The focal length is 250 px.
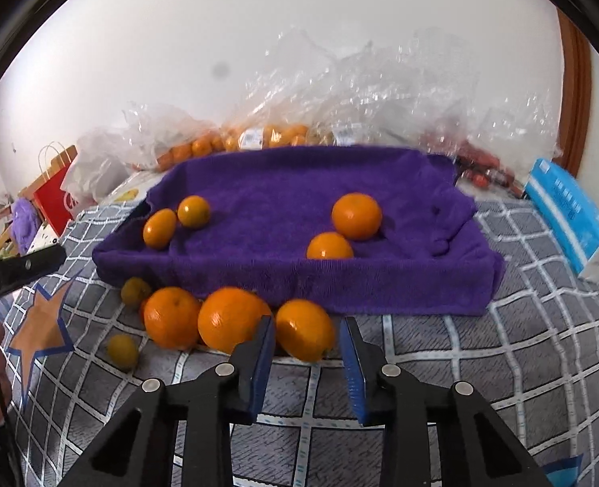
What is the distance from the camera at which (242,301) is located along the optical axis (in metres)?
0.126

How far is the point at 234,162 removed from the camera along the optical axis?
31.3 centimetres

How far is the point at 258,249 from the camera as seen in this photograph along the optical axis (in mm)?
201

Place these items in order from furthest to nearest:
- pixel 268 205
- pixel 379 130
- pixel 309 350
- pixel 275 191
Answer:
pixel 379 130, pixel 275 191, pixel 268 205, pixel 309 350

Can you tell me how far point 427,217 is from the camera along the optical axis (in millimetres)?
210

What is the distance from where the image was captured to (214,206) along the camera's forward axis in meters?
0.268

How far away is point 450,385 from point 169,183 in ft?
1.145

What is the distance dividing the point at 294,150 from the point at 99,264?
25.8cm

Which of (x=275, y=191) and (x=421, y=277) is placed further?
(x=275, y=191)

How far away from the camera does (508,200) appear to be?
0.717 ft

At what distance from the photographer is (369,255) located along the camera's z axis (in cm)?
18.3

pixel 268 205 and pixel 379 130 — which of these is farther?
pixel 379 130

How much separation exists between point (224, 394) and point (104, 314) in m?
0.183

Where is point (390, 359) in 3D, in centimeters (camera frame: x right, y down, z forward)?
(5.1, 6.5, 12.1)

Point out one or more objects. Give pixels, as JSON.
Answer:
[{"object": "blue packet", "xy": [571, 216]}]

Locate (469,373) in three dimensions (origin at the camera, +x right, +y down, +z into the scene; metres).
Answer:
(0.099, 0.074, 0.103)

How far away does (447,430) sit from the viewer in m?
0.047

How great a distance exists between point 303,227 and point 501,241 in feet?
0.651
